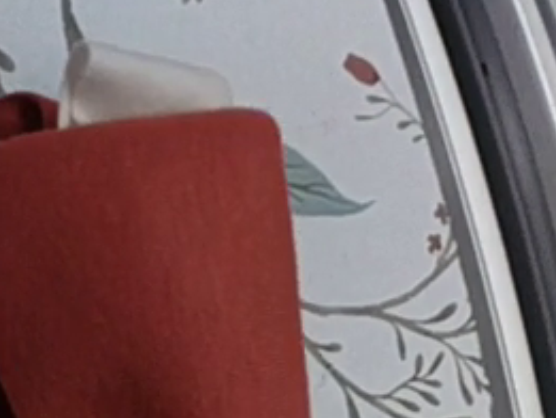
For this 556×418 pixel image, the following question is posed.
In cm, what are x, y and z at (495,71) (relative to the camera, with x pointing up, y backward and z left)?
(3.7, -19.0, -5.9)

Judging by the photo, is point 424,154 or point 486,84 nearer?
point 424,154

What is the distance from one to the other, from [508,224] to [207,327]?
0.409 ft

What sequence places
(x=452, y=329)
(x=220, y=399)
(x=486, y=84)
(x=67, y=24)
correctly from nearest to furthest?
(x=220, y=399), (x=67, y=24), (x=452, y=329), (x=486, y=84)

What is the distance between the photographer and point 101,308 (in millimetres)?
80

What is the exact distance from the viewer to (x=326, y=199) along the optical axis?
13.6 centimetres

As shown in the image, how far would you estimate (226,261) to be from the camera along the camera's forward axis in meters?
0.09

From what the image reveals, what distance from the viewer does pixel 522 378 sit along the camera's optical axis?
176 millimetres

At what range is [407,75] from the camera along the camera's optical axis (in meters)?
0.16

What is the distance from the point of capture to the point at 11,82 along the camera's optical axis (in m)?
0.11

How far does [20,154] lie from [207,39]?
0.06 m

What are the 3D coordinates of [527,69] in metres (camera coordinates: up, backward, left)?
(0.035, -0.178, -0.065)

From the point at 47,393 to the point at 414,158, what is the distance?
9.2 centimetres

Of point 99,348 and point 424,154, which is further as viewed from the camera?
point 424,154

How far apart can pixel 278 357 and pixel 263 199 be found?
0.78 inches

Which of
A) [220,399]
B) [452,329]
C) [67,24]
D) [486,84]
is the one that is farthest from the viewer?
[486,84]

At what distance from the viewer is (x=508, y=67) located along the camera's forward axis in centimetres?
18.3

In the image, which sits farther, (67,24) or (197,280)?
(67,24)

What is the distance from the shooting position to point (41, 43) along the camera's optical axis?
0.12 metres

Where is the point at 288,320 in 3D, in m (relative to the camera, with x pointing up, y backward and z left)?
(-0.014, -0.092, -0.001)

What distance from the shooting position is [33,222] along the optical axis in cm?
8.2

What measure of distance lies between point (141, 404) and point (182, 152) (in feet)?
0.10
